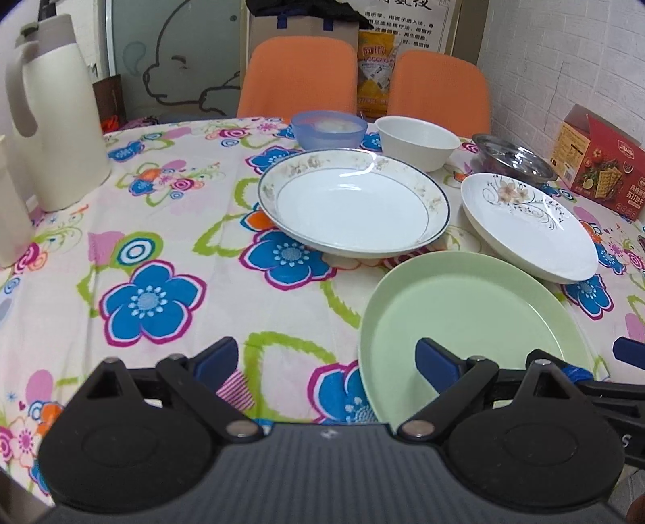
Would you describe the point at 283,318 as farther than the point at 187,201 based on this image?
No

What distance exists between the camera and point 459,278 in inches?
9.06

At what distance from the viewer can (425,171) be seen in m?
0.352

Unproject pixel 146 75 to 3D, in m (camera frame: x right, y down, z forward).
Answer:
(-0.956, -0.987, 1.082)

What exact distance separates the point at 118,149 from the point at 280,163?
0.343m

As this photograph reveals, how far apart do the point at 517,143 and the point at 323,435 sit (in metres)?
1.165

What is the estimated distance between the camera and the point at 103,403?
5.4 centimetres

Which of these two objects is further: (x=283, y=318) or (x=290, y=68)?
(x=290, y=68)

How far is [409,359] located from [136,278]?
21.4 cm

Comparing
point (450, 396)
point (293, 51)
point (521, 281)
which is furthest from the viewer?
point (293, 51)

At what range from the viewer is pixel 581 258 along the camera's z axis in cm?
24.4

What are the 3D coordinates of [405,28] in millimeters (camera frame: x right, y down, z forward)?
(322, -1058, 981)

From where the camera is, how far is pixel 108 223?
0.249m

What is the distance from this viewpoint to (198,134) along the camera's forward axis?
1.382ft

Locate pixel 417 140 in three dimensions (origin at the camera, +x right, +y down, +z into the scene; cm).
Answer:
(12.3, -18.5, 39.6)

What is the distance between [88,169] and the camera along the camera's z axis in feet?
0.900

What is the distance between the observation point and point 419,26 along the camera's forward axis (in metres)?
0.968

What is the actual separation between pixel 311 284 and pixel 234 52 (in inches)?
55.60

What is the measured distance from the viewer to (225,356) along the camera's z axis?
12.1cm

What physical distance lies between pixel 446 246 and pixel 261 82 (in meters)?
0.815

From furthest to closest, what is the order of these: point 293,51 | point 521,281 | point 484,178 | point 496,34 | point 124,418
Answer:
point 496,34 → point 293,51 → point 484,178 → point 521,281 → point 124,418

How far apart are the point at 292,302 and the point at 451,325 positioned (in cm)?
11.3

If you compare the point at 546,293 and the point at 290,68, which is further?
the point at 290,68
